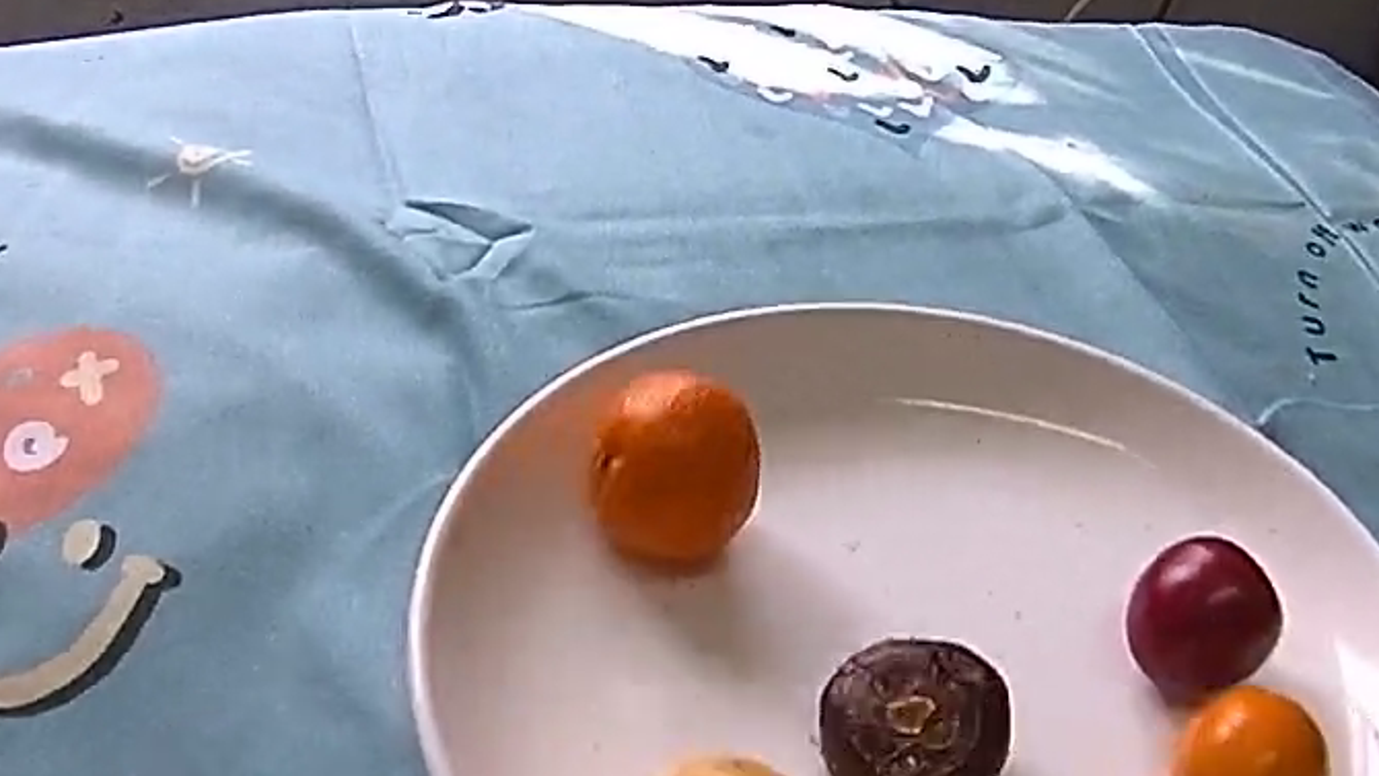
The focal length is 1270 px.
Prompt: Set the gripper width for the small orange fruit at (678, 457): how wide is it, in mm? No need to be exact. Digits only.
Response: 41

Prompt: What's the range from the camera to the white plate, in mm? No need to be exact. Digits only.
Response: 356

